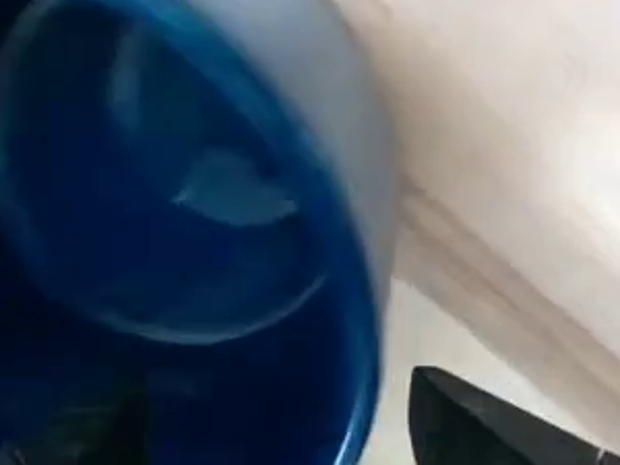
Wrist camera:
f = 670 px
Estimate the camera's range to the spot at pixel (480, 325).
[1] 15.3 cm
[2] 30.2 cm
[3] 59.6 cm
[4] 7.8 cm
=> [1]
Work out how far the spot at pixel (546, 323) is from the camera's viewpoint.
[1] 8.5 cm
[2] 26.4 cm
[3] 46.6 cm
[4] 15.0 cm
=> [4]
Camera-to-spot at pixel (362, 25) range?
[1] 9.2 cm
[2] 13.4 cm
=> [2]
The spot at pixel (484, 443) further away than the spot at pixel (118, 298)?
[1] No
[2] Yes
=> [1]
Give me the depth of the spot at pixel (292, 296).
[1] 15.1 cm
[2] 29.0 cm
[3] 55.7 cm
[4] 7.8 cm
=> [1]
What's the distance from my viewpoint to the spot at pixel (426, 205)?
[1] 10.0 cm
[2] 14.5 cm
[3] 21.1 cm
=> [2]
